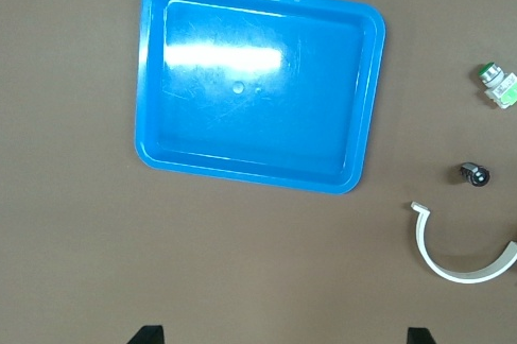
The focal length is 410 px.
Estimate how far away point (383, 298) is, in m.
0.675
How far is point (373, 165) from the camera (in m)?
0.626
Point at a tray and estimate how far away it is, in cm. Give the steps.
Pixel: (257, 79)
Endpoints: (138, 68), (373, 102)
Apparent size = sqrt((373 - 138)^2 + (102 - 68)^2) = 237 px
True size ≈ 33.4 cm
Distance = focal length * true size / apparent size = 410 * 33.4 / 237 = 57.8 cm
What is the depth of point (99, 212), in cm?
65.0
